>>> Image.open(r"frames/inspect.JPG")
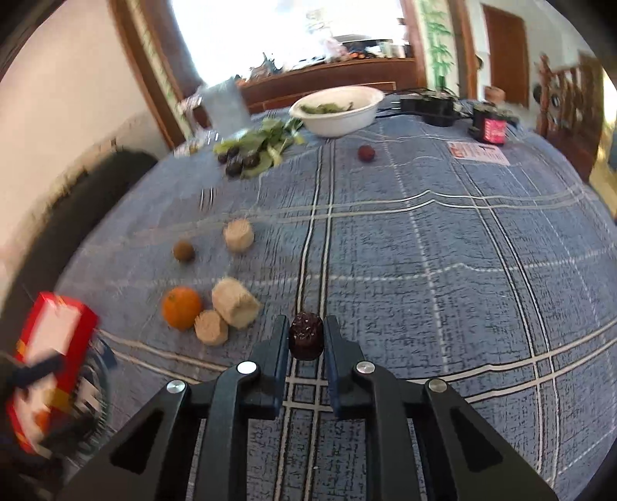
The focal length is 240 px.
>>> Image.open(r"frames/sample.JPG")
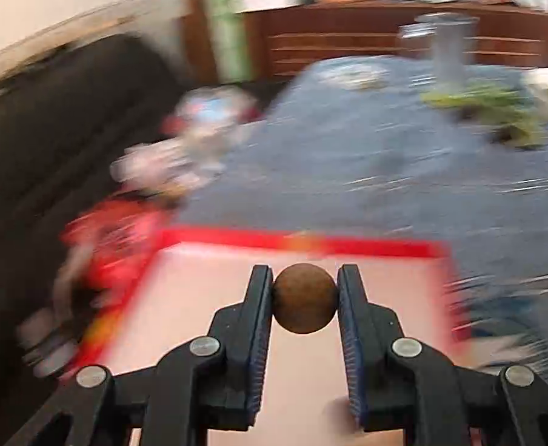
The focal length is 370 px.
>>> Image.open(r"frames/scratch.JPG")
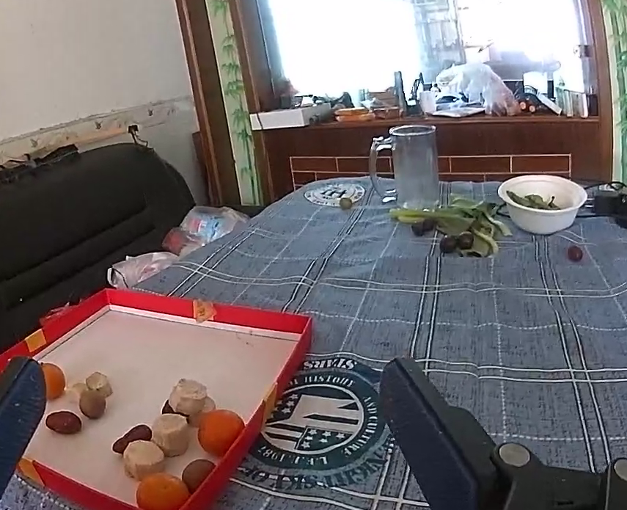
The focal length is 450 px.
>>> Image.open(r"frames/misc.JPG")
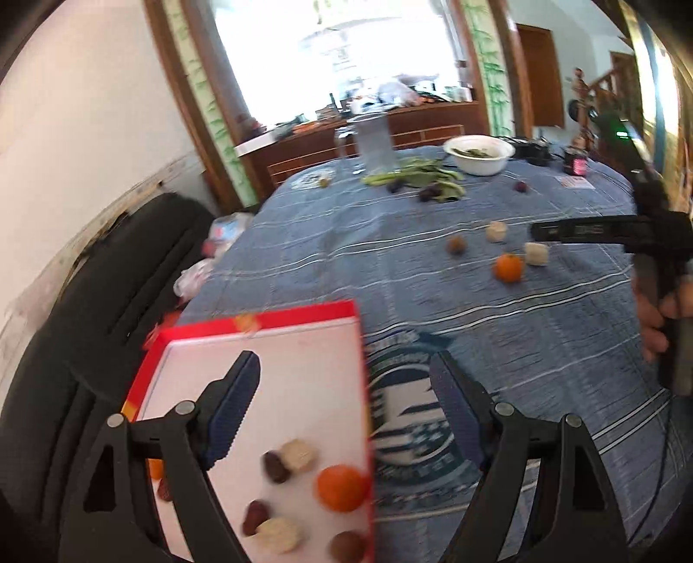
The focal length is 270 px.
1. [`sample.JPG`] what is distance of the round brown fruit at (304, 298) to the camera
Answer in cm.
12.0 cm.
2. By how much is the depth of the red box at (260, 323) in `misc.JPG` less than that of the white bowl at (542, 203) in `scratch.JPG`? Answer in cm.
36.5 cm.
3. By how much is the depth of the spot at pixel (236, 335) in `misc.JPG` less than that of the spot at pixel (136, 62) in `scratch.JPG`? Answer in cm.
131.3 cm.
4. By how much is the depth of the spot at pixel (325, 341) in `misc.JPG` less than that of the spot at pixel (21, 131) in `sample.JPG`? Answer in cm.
54.6 cm.
